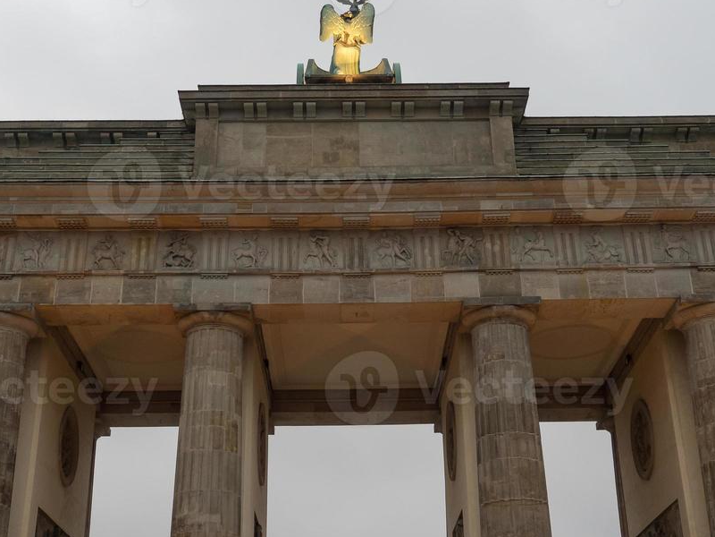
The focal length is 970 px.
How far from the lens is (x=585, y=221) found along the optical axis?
70.0ft

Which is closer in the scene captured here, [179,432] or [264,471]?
[179,432]

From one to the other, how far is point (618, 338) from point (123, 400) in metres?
13.5

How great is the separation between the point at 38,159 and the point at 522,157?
1153 cm

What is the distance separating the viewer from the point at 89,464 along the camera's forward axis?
26.0 m

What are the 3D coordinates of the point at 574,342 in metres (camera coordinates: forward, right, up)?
(24.74, 5.48, -1.85)

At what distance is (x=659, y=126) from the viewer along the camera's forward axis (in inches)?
941

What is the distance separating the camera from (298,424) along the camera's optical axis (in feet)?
92.7

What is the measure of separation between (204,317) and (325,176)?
13.2 ft

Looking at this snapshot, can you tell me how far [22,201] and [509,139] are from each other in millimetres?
11131

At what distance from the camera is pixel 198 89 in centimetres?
2326

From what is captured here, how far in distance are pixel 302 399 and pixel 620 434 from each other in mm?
8838

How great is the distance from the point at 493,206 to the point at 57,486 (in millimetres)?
12111

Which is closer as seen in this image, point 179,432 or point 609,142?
point 179,432

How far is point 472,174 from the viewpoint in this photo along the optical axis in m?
22.4

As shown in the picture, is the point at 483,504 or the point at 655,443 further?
the point at 655,443

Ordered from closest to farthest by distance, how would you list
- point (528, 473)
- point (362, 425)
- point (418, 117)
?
point (528, 473) → point (418, 117) → point (362, 425)

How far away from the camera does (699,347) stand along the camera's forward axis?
20.8m

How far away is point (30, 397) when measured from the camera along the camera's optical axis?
71.6 ft

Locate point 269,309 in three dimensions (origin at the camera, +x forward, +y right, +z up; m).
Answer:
(21.07, -1.91, -0.87)

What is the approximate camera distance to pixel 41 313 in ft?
69.2

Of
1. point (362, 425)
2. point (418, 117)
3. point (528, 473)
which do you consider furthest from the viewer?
point (362, 425)

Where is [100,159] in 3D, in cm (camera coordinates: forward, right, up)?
(2327, -620, 262)
